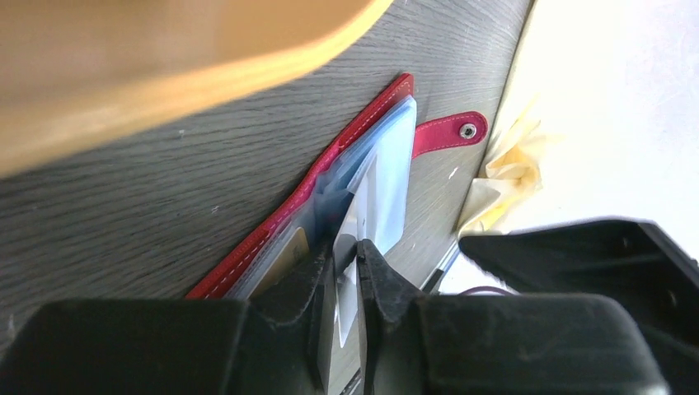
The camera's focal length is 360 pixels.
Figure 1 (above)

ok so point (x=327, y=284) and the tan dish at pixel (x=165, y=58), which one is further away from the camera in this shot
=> Point (x=327, y=284).
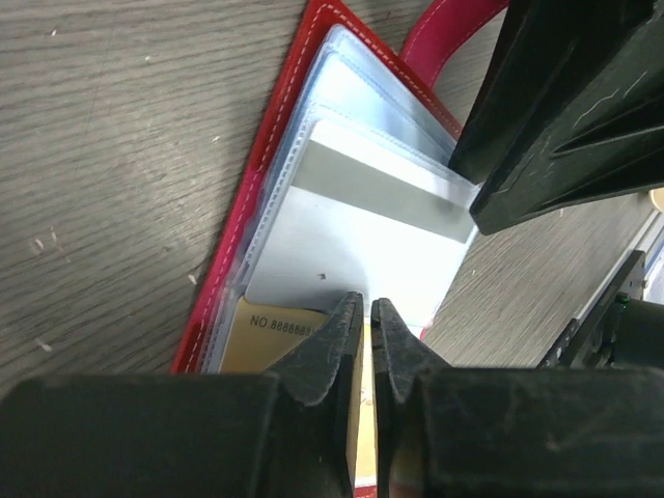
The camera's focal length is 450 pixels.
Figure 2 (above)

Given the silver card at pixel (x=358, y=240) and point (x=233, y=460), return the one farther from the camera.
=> The silver card at pixel (x=358, y=240).
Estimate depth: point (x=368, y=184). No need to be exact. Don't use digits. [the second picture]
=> Fourteen centimetres.
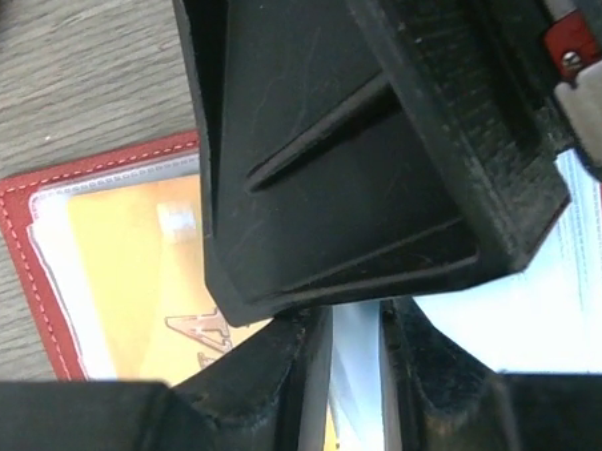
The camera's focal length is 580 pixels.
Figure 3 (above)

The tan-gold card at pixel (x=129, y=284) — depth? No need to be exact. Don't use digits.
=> Fifteen centimetres.
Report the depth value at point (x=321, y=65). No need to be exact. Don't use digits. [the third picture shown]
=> Eight centimetres.
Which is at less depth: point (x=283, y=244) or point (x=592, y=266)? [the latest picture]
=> Point (x=283, y=244).
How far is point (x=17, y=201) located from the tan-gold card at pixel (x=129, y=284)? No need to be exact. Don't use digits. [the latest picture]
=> Four centimetres.
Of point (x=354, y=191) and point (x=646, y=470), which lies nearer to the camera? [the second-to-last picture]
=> Point (x=646, y=470).
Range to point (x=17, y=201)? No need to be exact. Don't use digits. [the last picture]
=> Sixteen centimetres.
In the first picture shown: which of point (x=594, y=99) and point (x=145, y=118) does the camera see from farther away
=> Point (x=594, y=99).
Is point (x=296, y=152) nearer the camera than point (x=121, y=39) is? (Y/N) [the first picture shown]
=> N.
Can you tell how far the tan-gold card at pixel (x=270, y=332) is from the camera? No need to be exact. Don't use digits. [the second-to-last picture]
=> Thirteen centimetres.
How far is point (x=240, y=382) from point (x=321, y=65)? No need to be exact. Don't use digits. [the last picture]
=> Five centimetres.
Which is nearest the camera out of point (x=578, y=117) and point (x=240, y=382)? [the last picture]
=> Point (x=578, y=117).
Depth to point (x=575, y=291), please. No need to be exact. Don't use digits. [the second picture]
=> Thirty-three centimetres.
